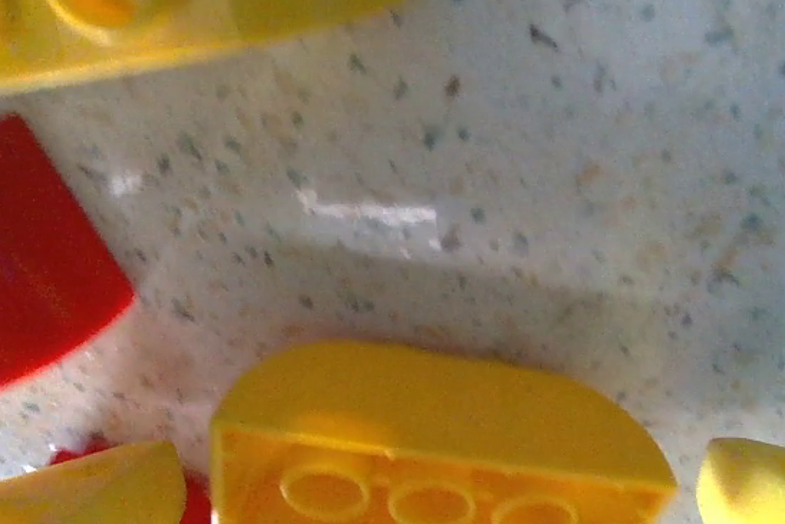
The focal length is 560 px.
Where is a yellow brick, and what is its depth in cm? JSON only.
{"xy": [429, 461], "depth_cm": 7.8}
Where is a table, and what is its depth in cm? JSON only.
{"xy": [614, 124], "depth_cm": 7.2}
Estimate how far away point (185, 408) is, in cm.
10.4
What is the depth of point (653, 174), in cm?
7.6
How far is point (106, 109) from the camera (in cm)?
7.3
